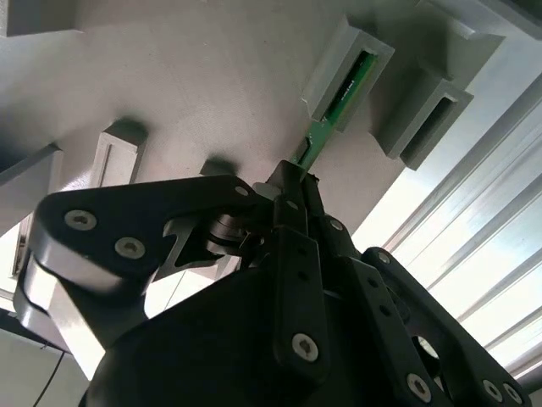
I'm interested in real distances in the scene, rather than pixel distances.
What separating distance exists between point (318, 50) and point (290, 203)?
0.067 meters

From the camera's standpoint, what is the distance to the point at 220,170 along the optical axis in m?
0.169

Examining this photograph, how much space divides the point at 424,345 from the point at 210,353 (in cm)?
7.2

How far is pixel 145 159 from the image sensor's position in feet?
0.552

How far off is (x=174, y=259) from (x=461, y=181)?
0.496ft

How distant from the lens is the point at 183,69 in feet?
0.476

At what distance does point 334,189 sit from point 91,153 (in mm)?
124

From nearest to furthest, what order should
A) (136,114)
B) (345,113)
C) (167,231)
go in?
(167,231), (345,113), (136,114)

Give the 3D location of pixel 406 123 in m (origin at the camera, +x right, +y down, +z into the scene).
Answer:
(0.055, -0.031, 0.135)

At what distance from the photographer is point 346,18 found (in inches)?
5.22

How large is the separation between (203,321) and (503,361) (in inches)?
10.99

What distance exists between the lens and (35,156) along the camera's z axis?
160 millimetres

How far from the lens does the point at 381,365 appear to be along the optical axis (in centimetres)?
7.0

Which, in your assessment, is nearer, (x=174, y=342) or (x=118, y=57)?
(x=174, y=342)

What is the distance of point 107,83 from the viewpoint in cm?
15.0

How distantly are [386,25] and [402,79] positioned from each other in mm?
23

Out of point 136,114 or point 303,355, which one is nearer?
point 303,355

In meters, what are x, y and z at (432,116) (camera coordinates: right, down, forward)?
(0.065, -0.034, 0.133)

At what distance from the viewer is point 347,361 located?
75 millimetres

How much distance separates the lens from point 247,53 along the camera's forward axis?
0.462ft

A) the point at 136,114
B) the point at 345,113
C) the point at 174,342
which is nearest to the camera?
the point at 174,342

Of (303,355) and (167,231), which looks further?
(167,231)

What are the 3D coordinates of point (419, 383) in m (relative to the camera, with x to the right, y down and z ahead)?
(0.031, 0.037, 0.068)
